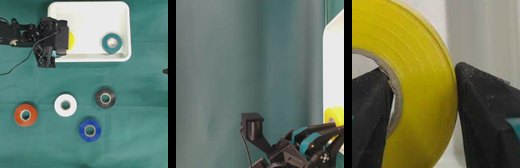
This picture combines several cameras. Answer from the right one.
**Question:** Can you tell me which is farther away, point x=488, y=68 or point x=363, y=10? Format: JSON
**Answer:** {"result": "point x=488, y=68"}

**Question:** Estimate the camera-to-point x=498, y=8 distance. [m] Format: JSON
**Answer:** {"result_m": 0.186}

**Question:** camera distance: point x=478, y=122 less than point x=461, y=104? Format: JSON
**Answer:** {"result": true}

